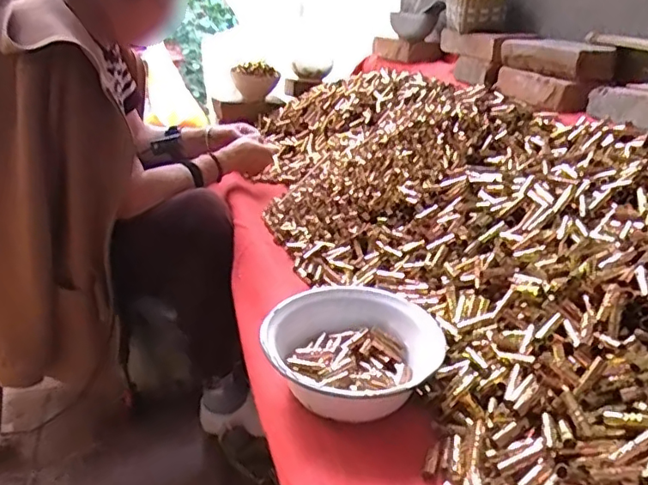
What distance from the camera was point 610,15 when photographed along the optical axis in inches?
38.12

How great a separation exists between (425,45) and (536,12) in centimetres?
36.5

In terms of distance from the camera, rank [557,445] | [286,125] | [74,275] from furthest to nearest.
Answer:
1. [286,125]
2. [74,275]
3. [557,445]

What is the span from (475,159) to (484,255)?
0.243 metres

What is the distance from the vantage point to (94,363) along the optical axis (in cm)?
116.0

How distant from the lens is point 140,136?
131.6 cm

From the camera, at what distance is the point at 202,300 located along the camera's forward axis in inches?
46.58

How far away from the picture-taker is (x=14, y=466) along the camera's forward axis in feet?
3.495

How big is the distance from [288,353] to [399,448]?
15.5 cm

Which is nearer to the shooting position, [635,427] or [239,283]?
[635,427]

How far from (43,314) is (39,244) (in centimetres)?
14.7

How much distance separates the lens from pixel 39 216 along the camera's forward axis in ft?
3.440

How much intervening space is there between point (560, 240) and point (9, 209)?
901 mm

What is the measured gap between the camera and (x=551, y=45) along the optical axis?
975 mm

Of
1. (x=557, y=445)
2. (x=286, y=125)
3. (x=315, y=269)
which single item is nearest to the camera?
(x=557, y=445)

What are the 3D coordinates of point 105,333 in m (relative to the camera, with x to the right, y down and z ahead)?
(-0.439, 0.183, 1.142)

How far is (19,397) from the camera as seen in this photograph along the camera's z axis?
1.172m

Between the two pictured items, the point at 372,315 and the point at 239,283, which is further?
the point at 239,283

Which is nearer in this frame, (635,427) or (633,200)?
(635,427)

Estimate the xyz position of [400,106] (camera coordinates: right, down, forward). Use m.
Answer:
(0.157, -0.278, 1.151)

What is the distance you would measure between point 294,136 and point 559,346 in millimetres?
965

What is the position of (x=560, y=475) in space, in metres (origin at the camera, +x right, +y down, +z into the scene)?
(0.181, 0.178, 0.438)

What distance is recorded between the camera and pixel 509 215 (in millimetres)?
742
